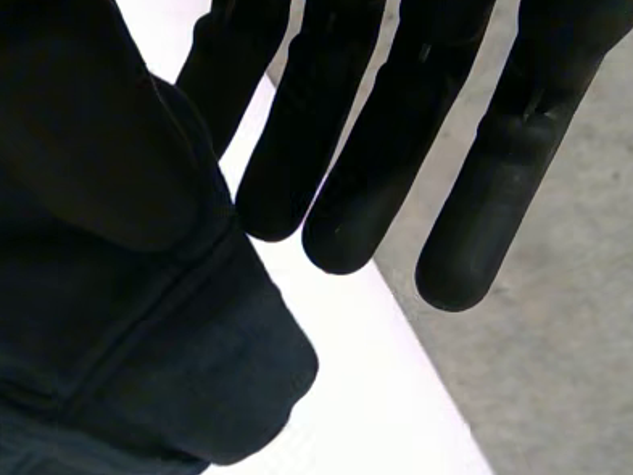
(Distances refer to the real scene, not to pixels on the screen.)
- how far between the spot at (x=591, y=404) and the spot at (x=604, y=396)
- about 1.6 cm
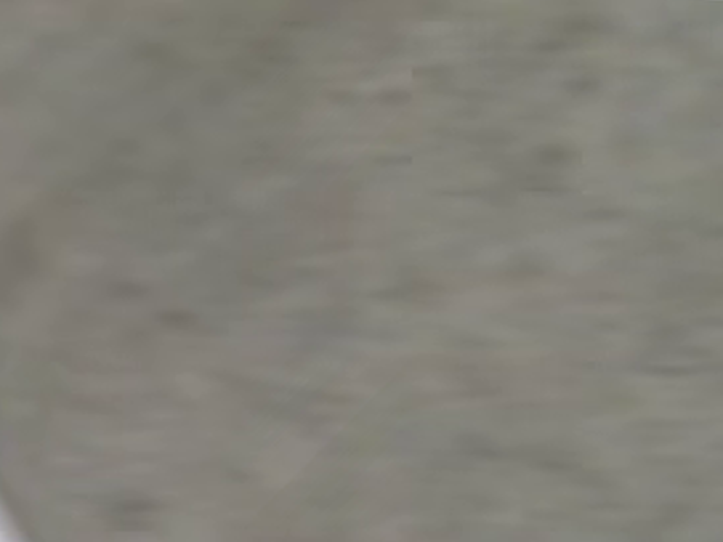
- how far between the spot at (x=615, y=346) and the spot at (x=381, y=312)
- about 13.4 cm
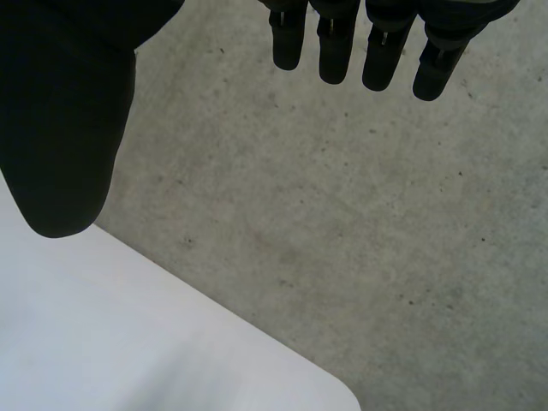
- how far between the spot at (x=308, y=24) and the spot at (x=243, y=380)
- about 61.6 cm
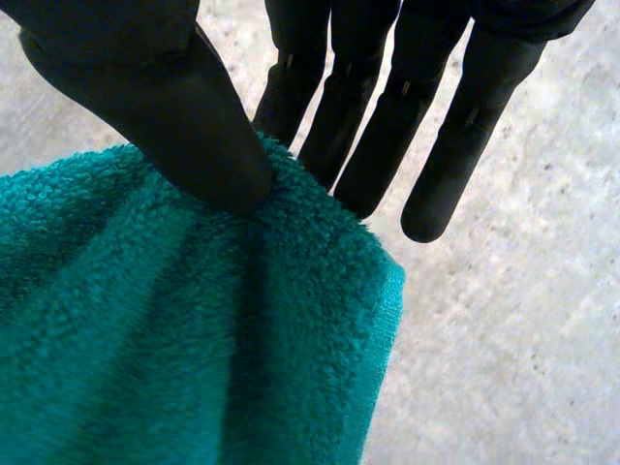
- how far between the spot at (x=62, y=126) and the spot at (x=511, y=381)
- about 88.9 cm
